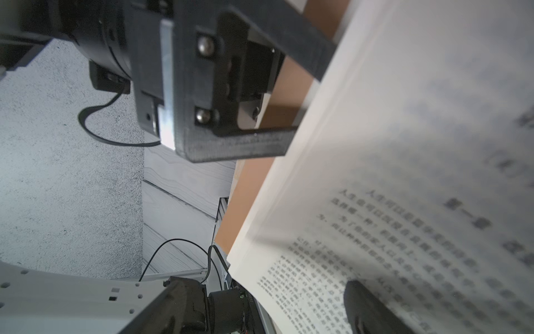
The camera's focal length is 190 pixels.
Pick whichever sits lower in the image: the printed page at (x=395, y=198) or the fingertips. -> The fingertips
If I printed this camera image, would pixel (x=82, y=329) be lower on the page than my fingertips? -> Yes
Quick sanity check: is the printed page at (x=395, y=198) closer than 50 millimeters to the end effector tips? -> No
